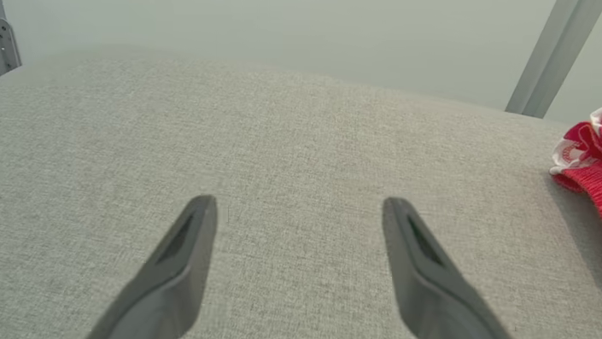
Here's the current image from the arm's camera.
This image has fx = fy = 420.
Depth to the spot at (547, 117), please. Use a full sentence. Relative to the camera, the spot at (547, 117) sits at a depth of 29.7 in.
Who's farther from the camera here, the spot at (248, 312) or the spot at (136, 29)? Use a full sentence. Between the spot at (248, 312) and the spot at (136, 29), the object deeper in the scene is the spot at (136, 29).
Now determine: the spot at (234, 233) or the spot at (253, 75), which is farther from the camera? Use a full sentence. From the camera's viewpoint, the farther of the spot at (234, 233) and the spot at (253, 75) is the spot at (253, 75).
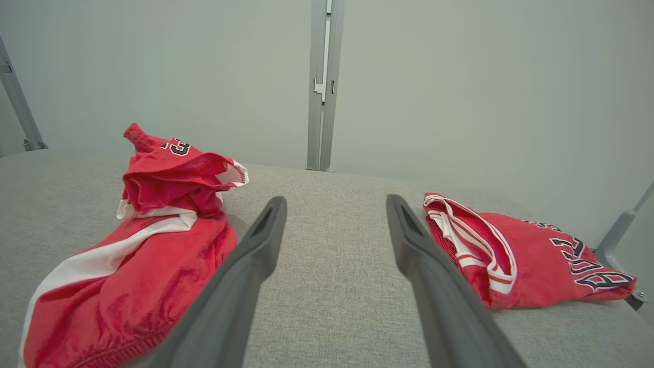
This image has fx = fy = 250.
Depth to the spot at (402, 292), please. Use a full sentence. Relative to the camera, the spot at (402, 292) sits at a depth of 9.8 in.
Who's farther from the camera here, the spot at (264, 21) or the spot at (278, 186)? Use a full sentence. Between the spot at (264, 21) and the spot at (278, 186), the object deeper in the scene is the spot at (264, 21).
Now determine: the spot at (286, 272) or the spot at (219, 76), which is farther from the camera? Use a full sentence. From the camera's viewpoint, the farther of the spot at (286, 272) and the spot at (219, 76) is the spot at (219, 76).
